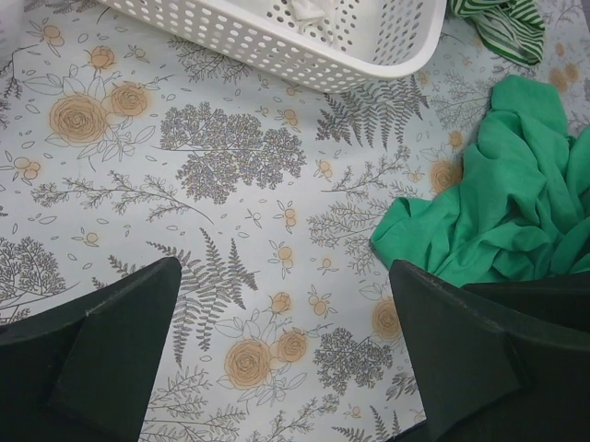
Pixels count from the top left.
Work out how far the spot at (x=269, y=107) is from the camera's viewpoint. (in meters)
0.339
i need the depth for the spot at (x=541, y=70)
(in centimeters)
50.2
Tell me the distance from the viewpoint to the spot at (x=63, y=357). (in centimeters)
7.4
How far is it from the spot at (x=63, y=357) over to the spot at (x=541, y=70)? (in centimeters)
63.7
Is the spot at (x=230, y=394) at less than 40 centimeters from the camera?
Yep
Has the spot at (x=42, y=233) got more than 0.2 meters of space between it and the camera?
Yep
